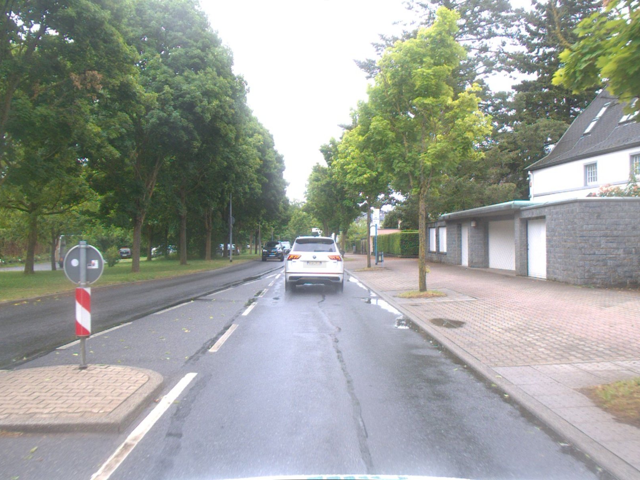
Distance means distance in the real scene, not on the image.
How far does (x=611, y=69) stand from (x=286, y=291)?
46.1ft

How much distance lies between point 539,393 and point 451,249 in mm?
28849

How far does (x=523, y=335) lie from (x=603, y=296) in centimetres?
592

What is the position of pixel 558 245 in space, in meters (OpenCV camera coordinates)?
(7.35, 0.15, 19.85)

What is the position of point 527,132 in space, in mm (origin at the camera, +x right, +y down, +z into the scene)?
(12471, -6179, 38662)

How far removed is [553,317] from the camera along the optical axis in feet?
39.1

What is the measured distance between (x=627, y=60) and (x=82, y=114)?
19.0 metres

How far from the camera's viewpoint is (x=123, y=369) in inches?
282

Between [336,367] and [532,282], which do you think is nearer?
[336,367]

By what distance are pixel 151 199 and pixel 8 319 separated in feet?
59.3

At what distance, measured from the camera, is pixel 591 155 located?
32.2 m

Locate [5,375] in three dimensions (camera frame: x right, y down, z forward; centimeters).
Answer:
(-329, 134, 678)

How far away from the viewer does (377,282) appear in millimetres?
23592

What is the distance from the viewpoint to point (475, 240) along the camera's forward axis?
30319 millimetres

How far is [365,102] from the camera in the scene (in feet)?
61.7

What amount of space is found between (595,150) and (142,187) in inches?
848

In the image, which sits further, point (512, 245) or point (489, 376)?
point (512, 245)

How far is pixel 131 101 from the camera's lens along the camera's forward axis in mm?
21271

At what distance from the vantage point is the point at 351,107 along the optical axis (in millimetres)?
19153

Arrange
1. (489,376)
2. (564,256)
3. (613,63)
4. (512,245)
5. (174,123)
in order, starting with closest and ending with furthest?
1. (613,63)
2. (489,376)
3. (564,256)
4. (174,123)
5. (512,245)

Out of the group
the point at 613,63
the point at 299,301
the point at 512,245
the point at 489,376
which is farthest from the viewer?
the point at 512,245

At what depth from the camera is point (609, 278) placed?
18305 mm

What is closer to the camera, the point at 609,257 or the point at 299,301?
the point at 299,301
